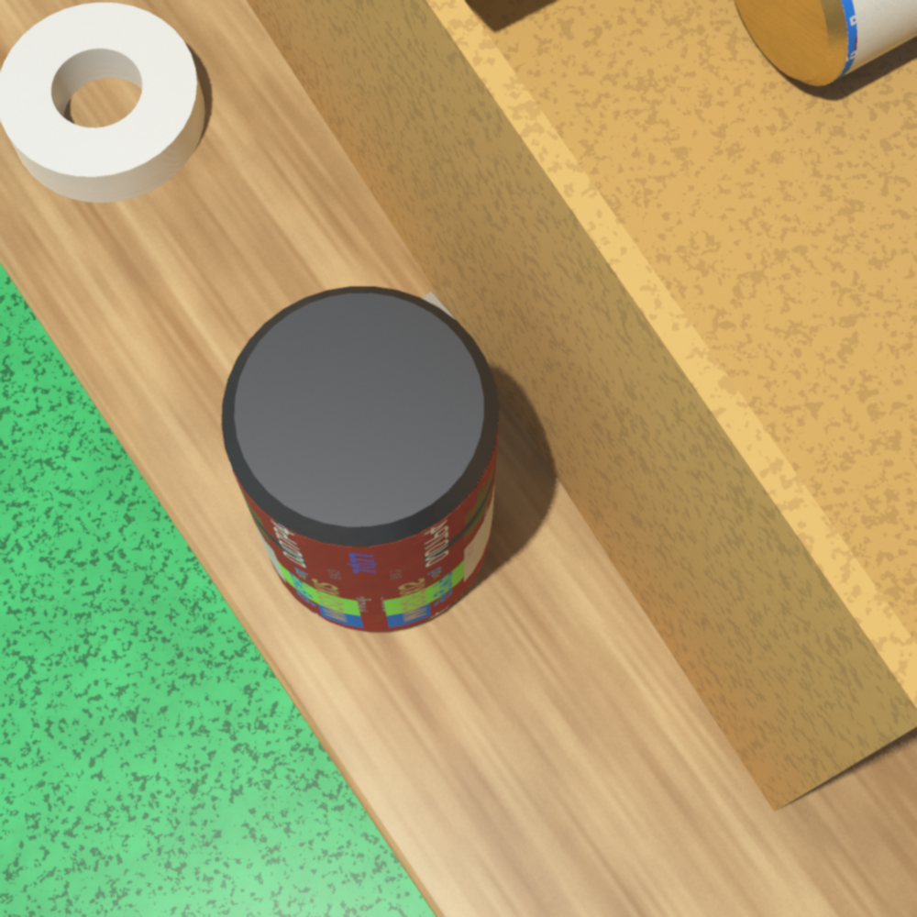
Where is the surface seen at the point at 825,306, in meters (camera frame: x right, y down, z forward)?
(0.126, -0.052, 0.548)

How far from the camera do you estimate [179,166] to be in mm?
566

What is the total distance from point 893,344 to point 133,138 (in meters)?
0.270

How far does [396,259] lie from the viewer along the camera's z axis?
557mm

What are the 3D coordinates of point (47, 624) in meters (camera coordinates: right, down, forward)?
(-0.333, 0.134, 1.295)

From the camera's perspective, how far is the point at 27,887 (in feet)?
4.031

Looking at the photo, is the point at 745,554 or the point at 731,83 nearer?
the point at 745,554

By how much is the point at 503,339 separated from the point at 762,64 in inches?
6.42

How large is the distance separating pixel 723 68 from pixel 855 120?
0.166 ft

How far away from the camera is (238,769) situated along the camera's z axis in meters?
1.257

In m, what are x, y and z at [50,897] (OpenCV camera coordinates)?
(-0.313, 0.336, 1.226)

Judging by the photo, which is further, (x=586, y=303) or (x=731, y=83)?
(x=731, y=83)

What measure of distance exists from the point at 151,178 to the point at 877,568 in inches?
11.03

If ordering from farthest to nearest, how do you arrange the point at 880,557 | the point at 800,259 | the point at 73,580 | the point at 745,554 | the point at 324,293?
1. the point at 73,580
2. the point at 800,259
3. the point at 880,557
4. the point at 324,293
5. the point at 745,554

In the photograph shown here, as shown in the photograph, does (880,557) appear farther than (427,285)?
No

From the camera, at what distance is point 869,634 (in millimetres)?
342

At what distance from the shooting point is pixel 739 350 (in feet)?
1.782

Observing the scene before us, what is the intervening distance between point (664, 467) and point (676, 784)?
133 millimetres

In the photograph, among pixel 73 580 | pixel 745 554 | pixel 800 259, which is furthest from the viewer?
pixel 73 580

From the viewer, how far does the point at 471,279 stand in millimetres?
497

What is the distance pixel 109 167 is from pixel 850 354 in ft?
0.855

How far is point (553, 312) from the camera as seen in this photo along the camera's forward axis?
1.419ft

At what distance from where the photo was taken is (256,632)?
1.689 feet
